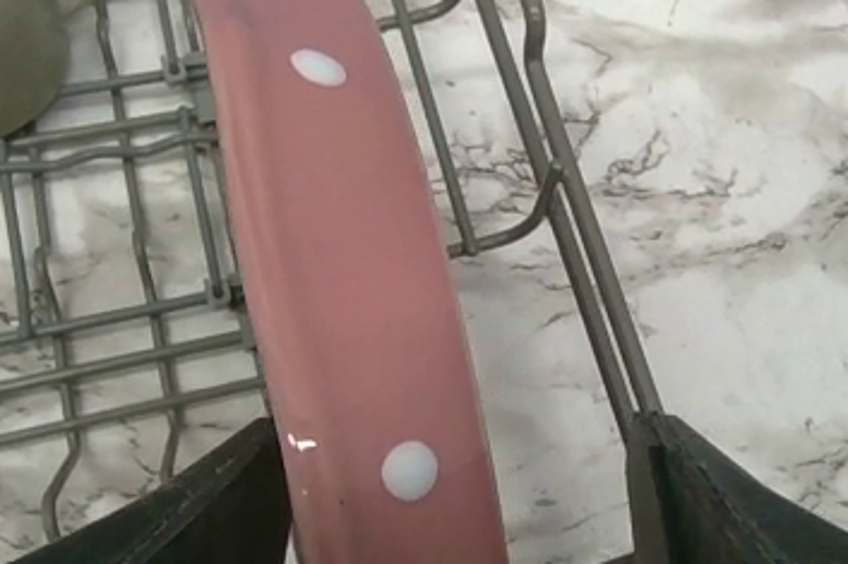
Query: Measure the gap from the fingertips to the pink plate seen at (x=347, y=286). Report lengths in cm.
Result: About 5 cm.
